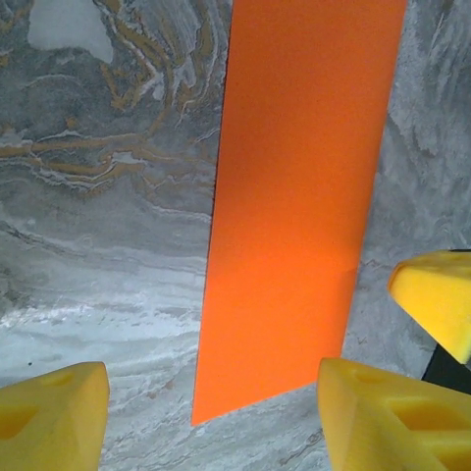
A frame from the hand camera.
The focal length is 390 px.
wrist cam: the thin bright orange paper sheet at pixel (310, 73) above or below the jaws' center line, how far
Reply in plain English.
I'd say 0.065 meters up.
Along the direction of approach, how far does the thin bright orange paper sheet lie ahead of the tips? Reply in plain English.
0.095 meters from the fingertips.
need to line the fingers up with the thin bright orange paper sheet, which way, left or right? Reply in plain English.
Easy: right.
